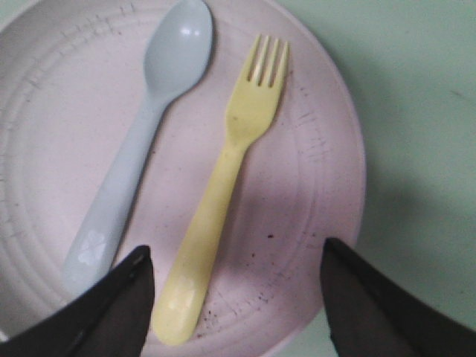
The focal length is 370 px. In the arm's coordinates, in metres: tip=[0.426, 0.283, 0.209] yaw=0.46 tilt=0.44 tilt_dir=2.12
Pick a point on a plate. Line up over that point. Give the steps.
Plate: at (71, 81)
Going straight down, the gripper lands at: (250, 242)
Gap right in the image ≈ -0.091 m
Gap up in the image ≈ 0.086 m
Image right, in the arm's axes = (cos(yaw), sin(yaw)) = (cos(0.46), sin(0.46)) = (0.896, 0.444)
Image up, in the arm's axes = (-sin(yaw), cos(yaw)) = (-0.444, 0.896)
Move = gap right × image right + gap up × image up = -0.091 × (0.896, 0.444) + 0.086 × (-0.444, 0.896) = (-0.120, 0.037) m
Goal = tip + move = (0.426, 0.283) + (-0.120, 0.037) = (0.306, 0.320) m
Distance to move = √((-0.120)² + 0.037²) = 0.126 m
Lined up already (within 0.02 m)? 0.126 ≥ 0.02, so no
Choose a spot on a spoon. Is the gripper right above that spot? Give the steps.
Spoon: at (177, 53)
Going straight down, the gripper lands at: (250, 242)
Gap right in the image ≈ -0.035 m
Gap up in the image ≈ 0.098 m
Image right, in the arm's axes = (cos(yaw), sin(yaw)) = (cos(0.46), sin(0.46)) = (0.896, 0.444)
Image up, in the arm's axes = (-sin(yaw), cos(yaw)) = (-0.444, 0.896)
Move = gap right × image right + gap up × image up = -0.035 × (0.896, 0.444) + 0.098 × (-0.444, 0.896) = (-0.075, 0.072) m
Goal = tip + move = (0.426, 0.283) + (-0.075, 0.072) = (0.351, 0.355) m
Distance to move = √((-0.075)² + 0.072²) = 0.104 m
Lined up (within 0.02 m)? 0.104 ≥ 0.02, so no
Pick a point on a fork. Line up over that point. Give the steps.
Fork: at (253, 102)
Going straight down, the gripper lands at: (250, 242)
Gap right in the image ≈ 0.004 m
Gap up in the image ≈ 0.073 m
Image right, in the arm's axes = (cos(yaw), sin(yaw)) = (cos(0.46), sin(0.46)) = (0.896, 0.444)
Image up, in the arm's axes = (-sin(yaw), cos(yaw)) = (-0.444, 0.896)
Move = gap right × image right + gap up × image up = 0.004 × (0.896, 0.444) + 0.073 × (-0.444, 0.896) = (-0.029, 0.067) m
Goal = tip + move = (0.426, 0.283) + (-0.029, 0.067) = (0.397, 0.350) m
Distance to move = √((-0.029)² + 0.067²) = 0.073 m
Lined up already (within 0.02 m)? 0.073 ≥ 0.02, so no
